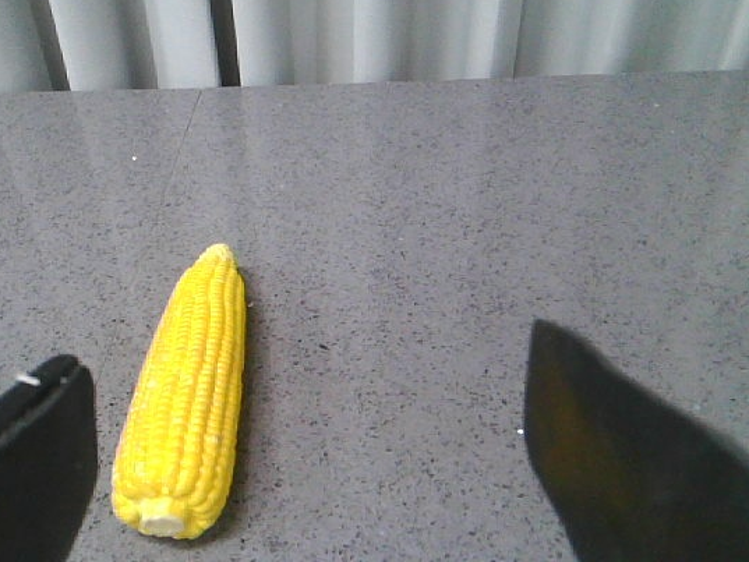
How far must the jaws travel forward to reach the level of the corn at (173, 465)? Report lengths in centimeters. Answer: about 12.8 cm
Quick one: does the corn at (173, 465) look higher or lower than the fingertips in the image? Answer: lower
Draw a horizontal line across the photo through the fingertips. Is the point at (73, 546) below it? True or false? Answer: true
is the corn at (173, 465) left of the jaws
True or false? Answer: true
